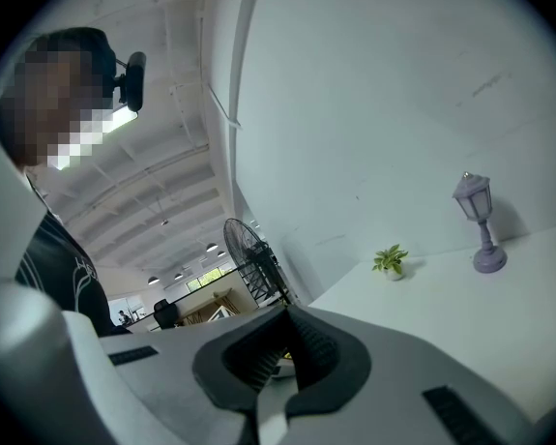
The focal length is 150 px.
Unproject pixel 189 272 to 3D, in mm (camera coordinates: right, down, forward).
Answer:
(-3290, 1792, 4793)

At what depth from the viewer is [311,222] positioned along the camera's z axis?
0.78 m

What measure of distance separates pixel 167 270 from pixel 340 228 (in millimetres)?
6330

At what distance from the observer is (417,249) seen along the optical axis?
314 mm

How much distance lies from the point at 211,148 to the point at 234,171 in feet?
3.59

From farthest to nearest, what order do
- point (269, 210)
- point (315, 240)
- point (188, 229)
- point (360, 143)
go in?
1. point (188, 229)
2. point (269, 210)
3. point (315, 240)
4. point (360, 143)

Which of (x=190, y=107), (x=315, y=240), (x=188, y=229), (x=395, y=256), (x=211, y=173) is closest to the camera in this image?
(x=395, y=256)

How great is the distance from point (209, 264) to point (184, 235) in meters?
1.35

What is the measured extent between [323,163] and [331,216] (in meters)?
0.23

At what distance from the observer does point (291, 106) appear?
0.53m

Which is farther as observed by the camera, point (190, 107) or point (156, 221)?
point (156, 221)

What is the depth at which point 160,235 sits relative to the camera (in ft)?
12.48

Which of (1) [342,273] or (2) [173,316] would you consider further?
(2) [173,316]

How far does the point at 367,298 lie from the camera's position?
12.51 inches

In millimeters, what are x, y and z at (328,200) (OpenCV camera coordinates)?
(215, -95, 601)

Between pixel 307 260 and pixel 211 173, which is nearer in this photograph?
pixel 307 260

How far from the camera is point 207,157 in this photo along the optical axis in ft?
9.57

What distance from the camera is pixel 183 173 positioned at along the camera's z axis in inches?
117.74

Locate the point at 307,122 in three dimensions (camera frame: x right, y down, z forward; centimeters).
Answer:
(10.9, -39.7, 50.7)

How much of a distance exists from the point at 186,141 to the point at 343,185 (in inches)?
110.72

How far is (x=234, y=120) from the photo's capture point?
106.4cm

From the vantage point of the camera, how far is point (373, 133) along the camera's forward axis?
0.32 m

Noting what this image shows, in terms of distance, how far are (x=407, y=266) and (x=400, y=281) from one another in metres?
0.07
